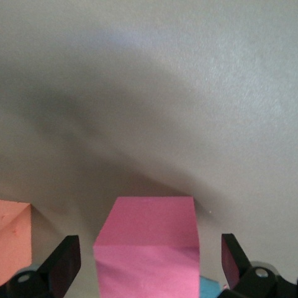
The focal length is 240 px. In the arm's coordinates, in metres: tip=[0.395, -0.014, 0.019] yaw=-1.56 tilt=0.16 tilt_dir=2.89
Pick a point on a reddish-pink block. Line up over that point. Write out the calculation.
Reddish-pink block: pixel (146, 245)
Spot straight below the gripper: (151, 237)
Error right in the picture: about 0.002 m
Error up in the picture: about 0.019 m (as if seen from straight overhead; perspective puts the point's pixel below the landing spot)
Picture right, in the arm's axes = (cos(yaw), sin(yaw)) = (cos(-1.56), sin(-1.56)) = (0.011, -1.000)
Picture up, in the arm's axes = (-sin(yaw), cos(yaw)) = (1.000, 0.011)
Move = error right * picture right + error up * picture up = 0.002 * (0.011, -1.000) + 0.019 * (1.000, 0.011) = (0.019, -0.002) m
Target = tip + move = (0.395, -0.014) + (0.019, -0.002) = (0.414, -0.016) m
Length of the move = sqrt(0.019^2 + (-0.002)^2) = 0.019 m
Already lined up (within 0.02 m)? 0.019 < 0.02, so yes
